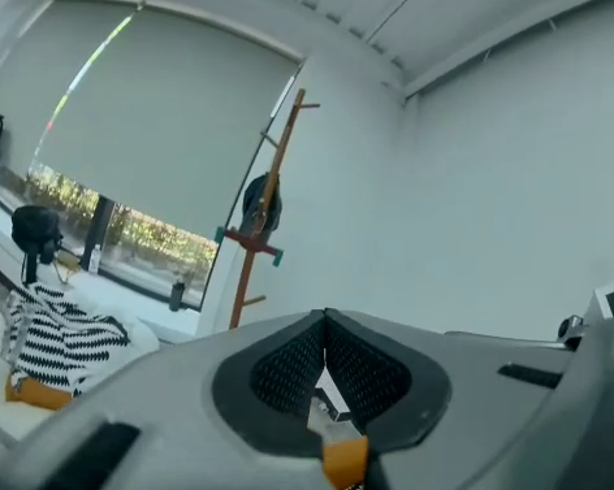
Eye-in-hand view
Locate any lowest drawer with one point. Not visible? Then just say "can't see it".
can't see it
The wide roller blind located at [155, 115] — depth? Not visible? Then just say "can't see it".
I'd say 87.7 cm.
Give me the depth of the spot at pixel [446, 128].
Close to 109.0 cm.
